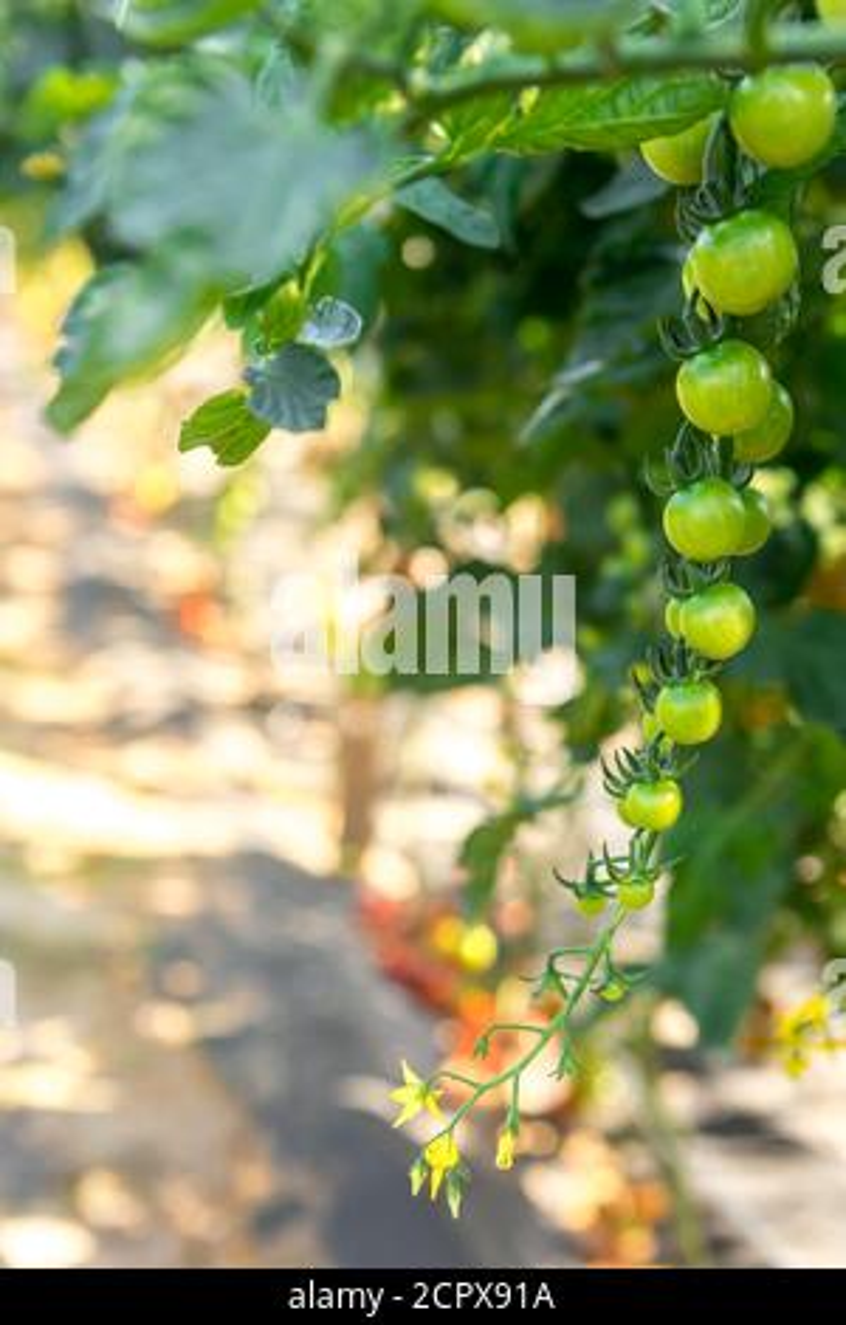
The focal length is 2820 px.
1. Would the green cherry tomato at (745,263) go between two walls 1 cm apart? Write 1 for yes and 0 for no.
0
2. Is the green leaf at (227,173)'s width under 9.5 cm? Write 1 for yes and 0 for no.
1
